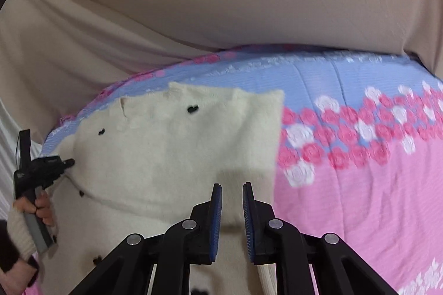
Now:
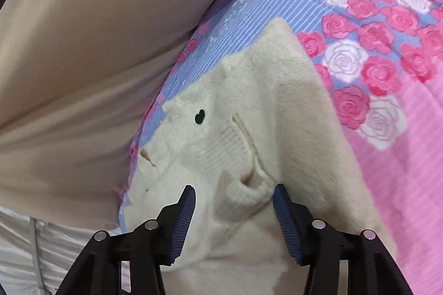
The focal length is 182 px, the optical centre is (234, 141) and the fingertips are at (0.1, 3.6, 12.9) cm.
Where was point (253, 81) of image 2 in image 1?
[244, 114]
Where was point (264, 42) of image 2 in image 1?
[265, 98]
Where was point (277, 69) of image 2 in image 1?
[263, 116]
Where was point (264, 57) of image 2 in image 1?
[260, 106]
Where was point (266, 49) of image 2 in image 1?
[263, 102]
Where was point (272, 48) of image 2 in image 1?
[267, 104]
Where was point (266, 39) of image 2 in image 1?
[267, 96]
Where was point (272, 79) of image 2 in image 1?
[256, 120]
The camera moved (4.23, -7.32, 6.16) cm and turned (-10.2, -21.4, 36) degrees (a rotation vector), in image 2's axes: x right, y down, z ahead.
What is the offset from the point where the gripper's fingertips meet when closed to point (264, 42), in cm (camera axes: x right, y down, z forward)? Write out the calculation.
Match in image 1: (265, 98)
Lens distortion: too large to triangulate
Depth by eye ≈ 13.0 cm
Right of the camera ≈ 2.5 cm
Down from the camera ≈ -8.0 cm
Offset = (right, down, depth) − fingertips = (2.5, -8.0, 13.0) − (0.1, 3.6, 12.9) = (2.4, -11.6, 0.1) cm
Between the fingers? no
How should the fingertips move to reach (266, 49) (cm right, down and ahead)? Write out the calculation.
Match in image 1: (263, 102)
Lens distortion: too large to triangulate
Depth by eye ≈ 12.8 cm
Right of the camera ≈ 2.5 cm
Down from the camera ≈ -7.3 cm
Offset = (right, down, depth) − fingertips = (2.5, -7.3, 12.8) − (0.1, 3.6, 12.9) = (2.4, -10.9, -0.1) cm
Between the fingers? no
